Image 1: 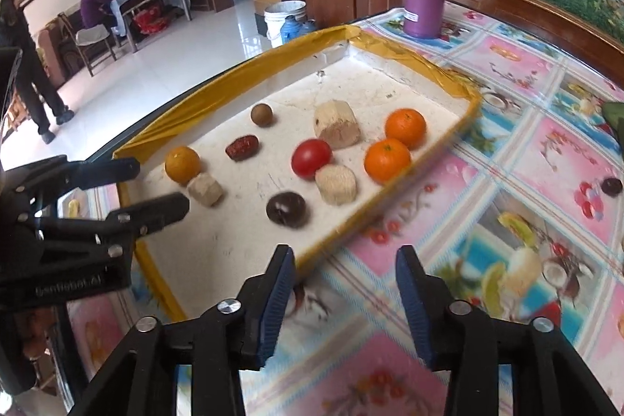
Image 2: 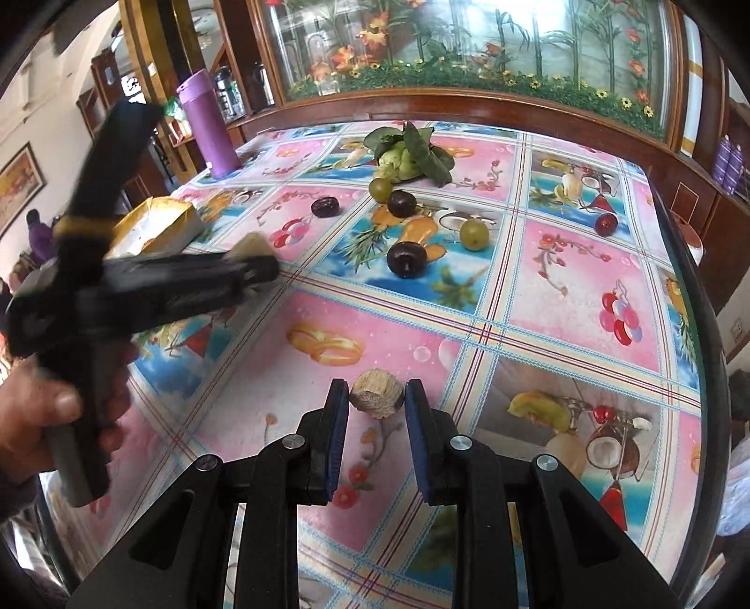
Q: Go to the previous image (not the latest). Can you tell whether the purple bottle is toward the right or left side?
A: right
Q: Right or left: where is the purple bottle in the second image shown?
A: left
